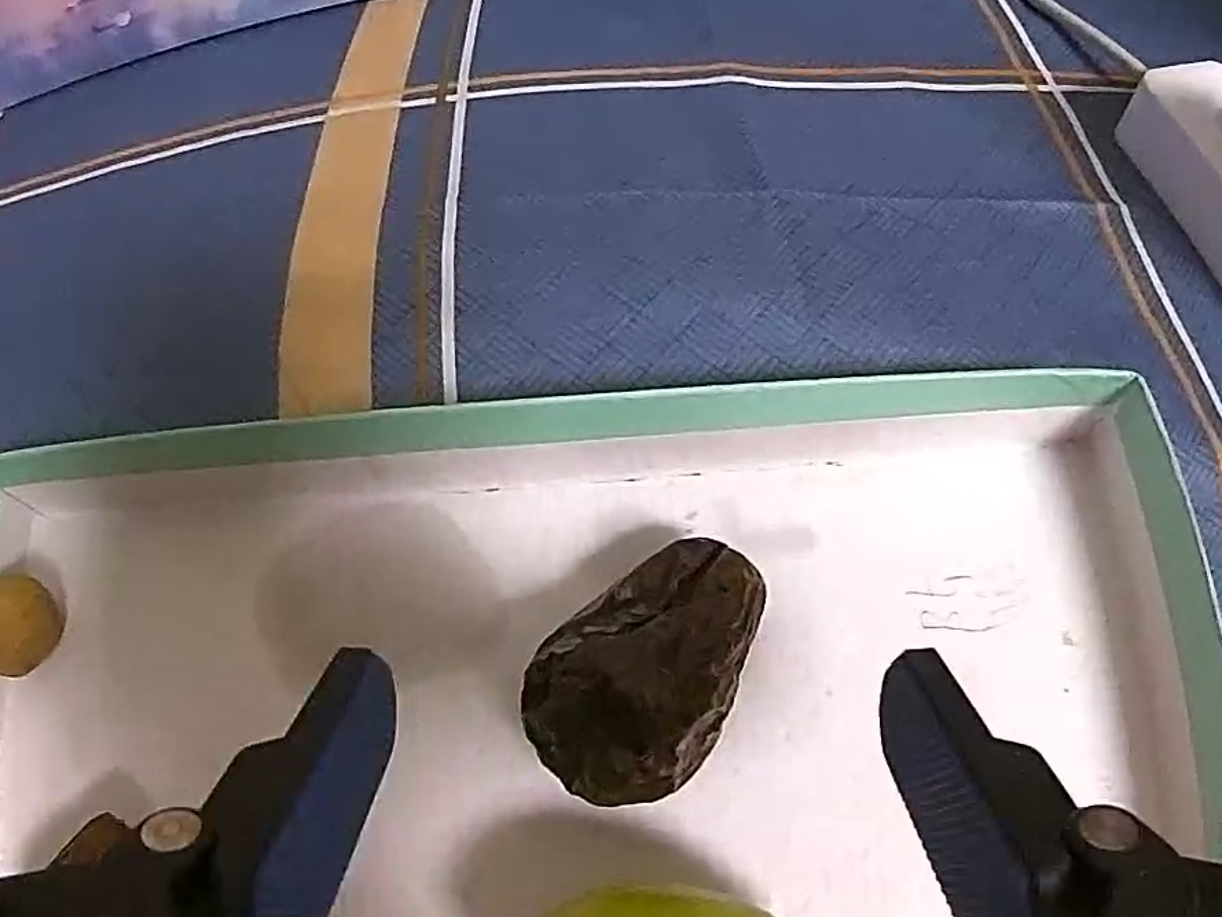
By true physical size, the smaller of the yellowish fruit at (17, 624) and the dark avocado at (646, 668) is the yellowish fruit.
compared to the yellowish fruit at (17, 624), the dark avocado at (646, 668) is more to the right in this shot.
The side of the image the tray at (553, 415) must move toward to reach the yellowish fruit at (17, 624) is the left.
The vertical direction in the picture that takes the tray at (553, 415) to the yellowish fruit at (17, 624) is down.
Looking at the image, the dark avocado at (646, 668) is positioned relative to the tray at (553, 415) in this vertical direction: down.
